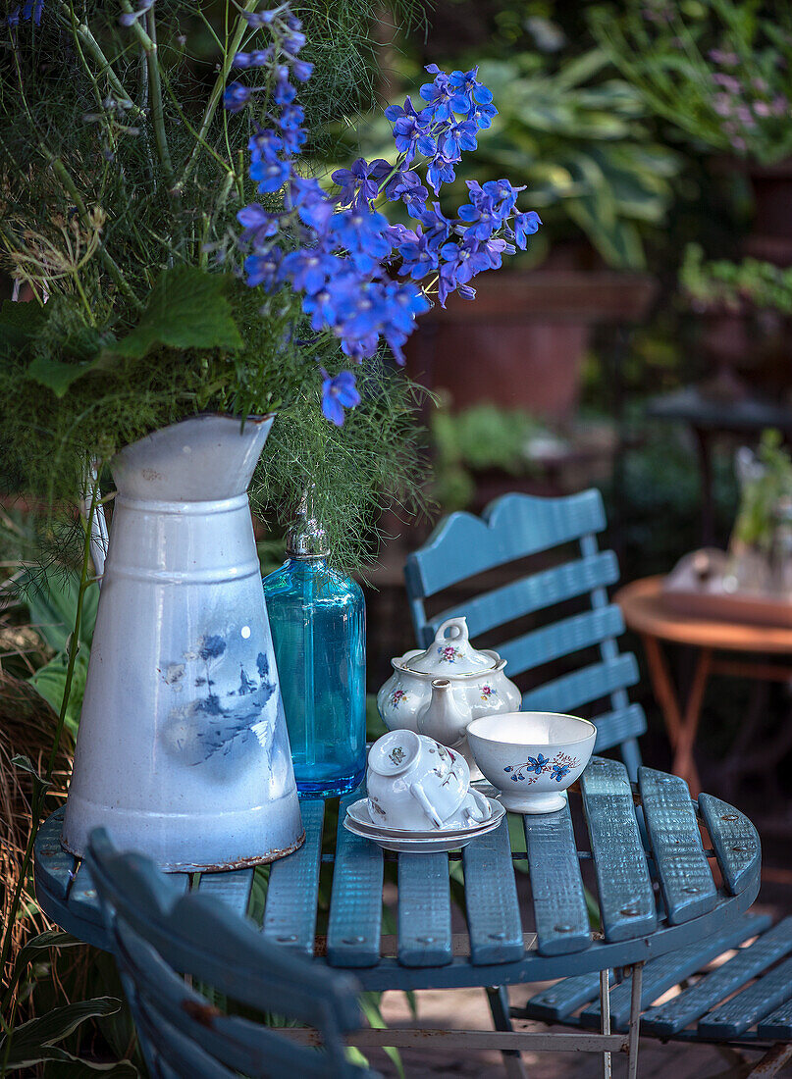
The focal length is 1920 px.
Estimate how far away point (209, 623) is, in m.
1.68
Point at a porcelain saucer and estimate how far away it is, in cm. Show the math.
Pixel: (420, 844)
Endpoints: (347, 831), (498, 826)
Size in the image = √((498 - 347)² + (831 - 826)²) = 151 px
Physical size ≈ 13.5 cm
Distance = focal length × physical size / size in the image = 1920 × 13.5 / 151 = 171.7 cm
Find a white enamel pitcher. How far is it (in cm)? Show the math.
Pixel: (184, 665)
Endpoints: (184, 422), (184, 869)
Size in the image = 869 - 422 = 447 px
Physical size ≈ 39.2 cm
Distance = focal length × physical size / size in the image = 1920 × 39.2 / 447 = 168.4 cm
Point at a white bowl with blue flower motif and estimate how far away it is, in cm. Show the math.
Pixel: (532, 756)
Endpoints: (472, 752), (588, 759)
Size in the image = √((588 - 472)² + (759 - 752)²) = 116 px
Physical size ≈ 11.0 cm
Distance = focal length × physical size / size in the image = 1920 × 11.0 / 116 = 182.1 cm
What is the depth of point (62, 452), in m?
1.62
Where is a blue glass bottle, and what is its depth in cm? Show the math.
Pixel: (318, 661)
Endpoints: (303, 499), (334, 794)
Size in the image = √((334 - 303)² + (794 - 499)²) = 297 px
Physical size ≈ 28.7 cm
Distance = focal length × physical size / size in the image = 1920 × 28.7 / 297 = 185.5 cm
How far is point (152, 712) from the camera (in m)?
1.67
